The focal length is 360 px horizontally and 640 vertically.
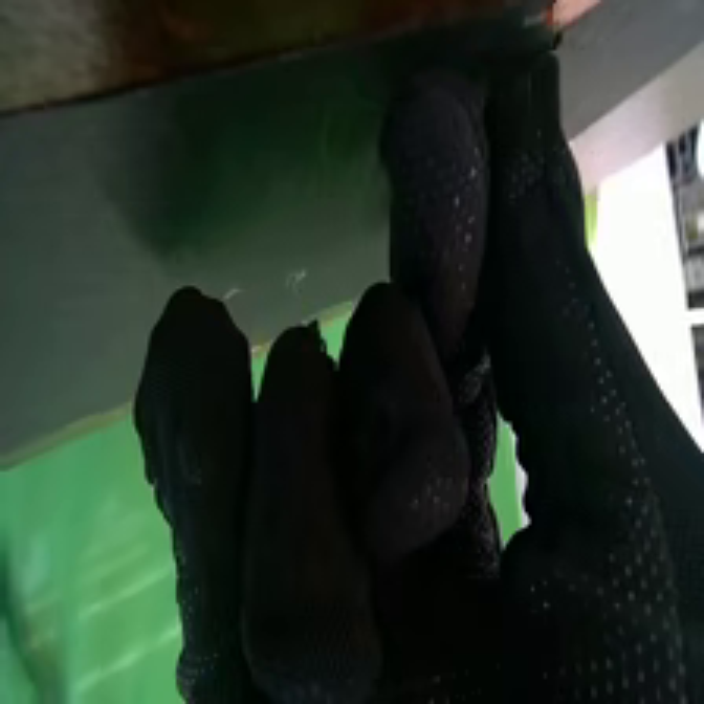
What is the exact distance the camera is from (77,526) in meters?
1.11

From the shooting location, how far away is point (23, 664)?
1.05 m

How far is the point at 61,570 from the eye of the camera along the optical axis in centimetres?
109.2

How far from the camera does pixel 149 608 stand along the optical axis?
3.821 ft

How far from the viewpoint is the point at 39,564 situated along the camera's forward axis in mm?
1075

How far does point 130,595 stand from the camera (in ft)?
3.77

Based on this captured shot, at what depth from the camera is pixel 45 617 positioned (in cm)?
107.6

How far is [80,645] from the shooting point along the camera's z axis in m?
1.10
